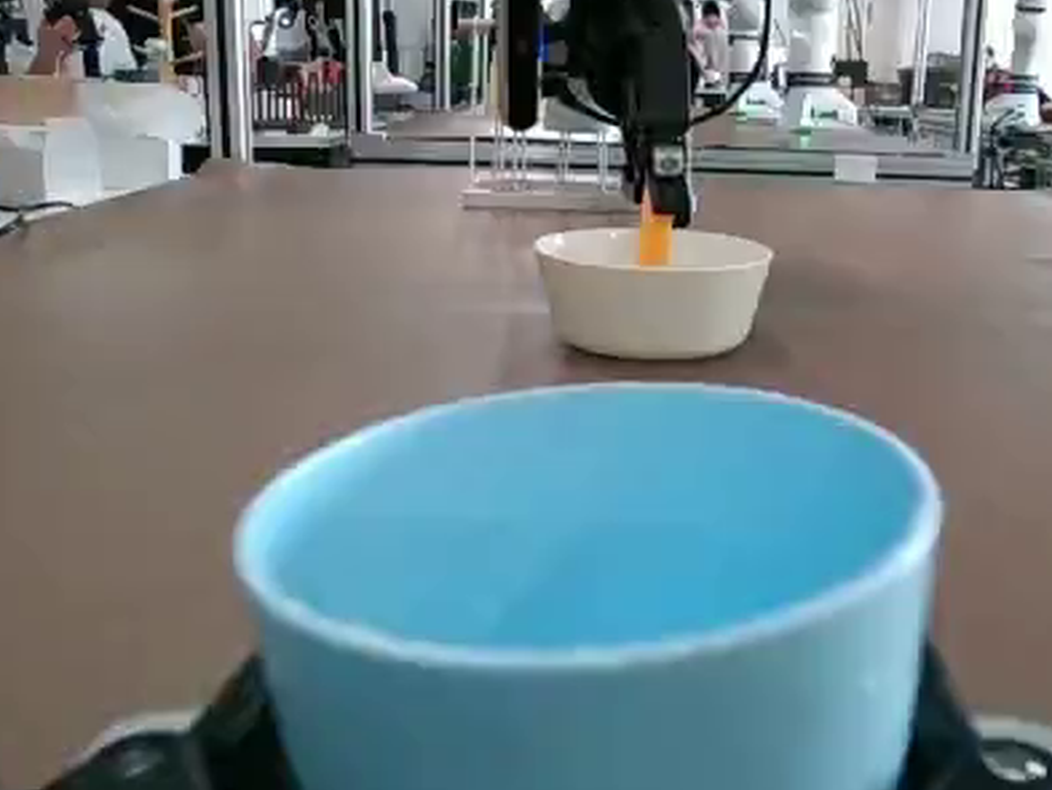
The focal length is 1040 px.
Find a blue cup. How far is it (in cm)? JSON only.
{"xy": [592, 756], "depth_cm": 8.3}
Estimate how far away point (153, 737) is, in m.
0.103
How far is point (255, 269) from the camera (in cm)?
67.2
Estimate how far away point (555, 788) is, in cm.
8.4
